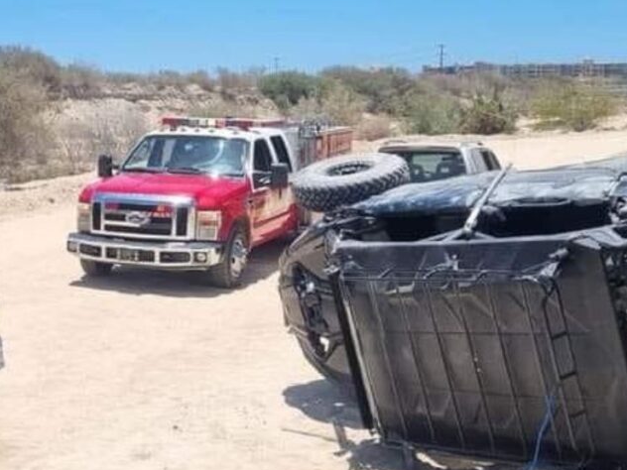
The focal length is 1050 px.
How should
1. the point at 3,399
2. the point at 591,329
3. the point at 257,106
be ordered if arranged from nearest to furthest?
the point at 591,329 → the point at 3,399 → the point at 257,106

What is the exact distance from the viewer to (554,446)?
561cm

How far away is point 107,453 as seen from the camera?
6.73 m

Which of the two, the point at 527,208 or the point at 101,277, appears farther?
the point at 101,277

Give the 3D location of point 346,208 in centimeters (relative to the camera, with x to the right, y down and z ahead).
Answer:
(23, -18, 716)

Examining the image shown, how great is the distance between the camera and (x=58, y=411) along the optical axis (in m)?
7.71

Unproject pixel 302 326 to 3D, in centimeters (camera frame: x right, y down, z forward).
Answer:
(-8, 66, 751)

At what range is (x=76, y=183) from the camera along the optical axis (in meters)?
23.9

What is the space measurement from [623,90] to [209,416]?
67.2m

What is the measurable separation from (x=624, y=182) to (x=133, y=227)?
24.8 feet

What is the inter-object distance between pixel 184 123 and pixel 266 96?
47.0 m

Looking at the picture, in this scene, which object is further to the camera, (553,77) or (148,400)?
(553,77)

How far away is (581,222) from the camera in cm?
629

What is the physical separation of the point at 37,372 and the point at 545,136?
4385cm

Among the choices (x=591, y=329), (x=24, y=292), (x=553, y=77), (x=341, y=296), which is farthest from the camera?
(x=553, y=77)

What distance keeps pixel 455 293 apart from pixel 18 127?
79.6ft

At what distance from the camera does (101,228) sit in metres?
12.9

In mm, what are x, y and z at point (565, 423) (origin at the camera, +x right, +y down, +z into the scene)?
(1312, 984, 5505)

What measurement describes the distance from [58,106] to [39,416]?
35948 millimetres

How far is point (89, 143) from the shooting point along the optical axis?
3139 cm

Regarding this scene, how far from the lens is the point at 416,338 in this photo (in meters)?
5.94

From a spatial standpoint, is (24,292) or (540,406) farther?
(24,292)

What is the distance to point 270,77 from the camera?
6279 cm
